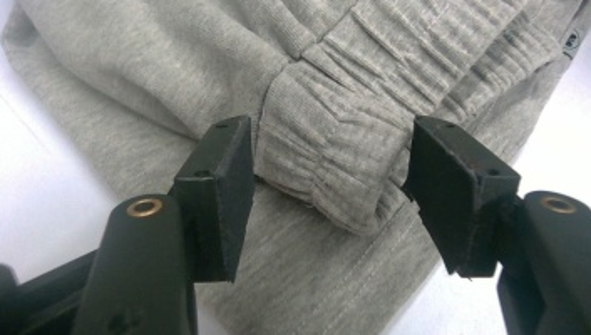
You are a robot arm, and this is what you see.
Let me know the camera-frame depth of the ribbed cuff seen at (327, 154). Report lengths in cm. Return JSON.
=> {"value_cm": 10.2}
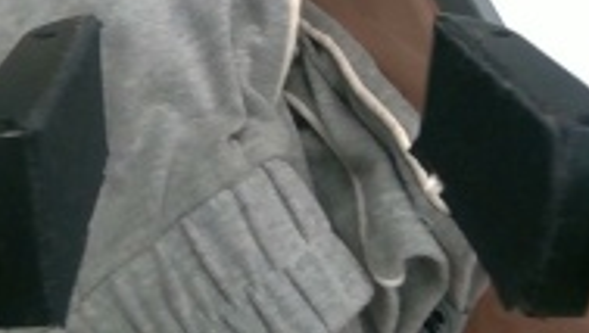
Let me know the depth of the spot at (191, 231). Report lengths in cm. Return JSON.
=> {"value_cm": 15.6}
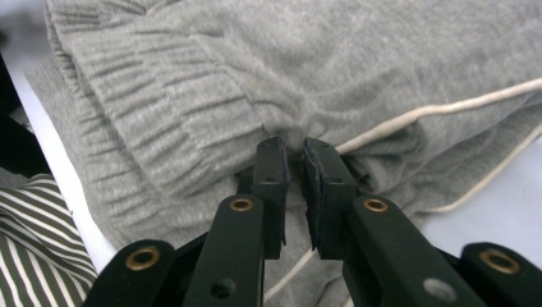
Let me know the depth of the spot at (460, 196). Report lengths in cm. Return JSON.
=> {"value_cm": 9.9}
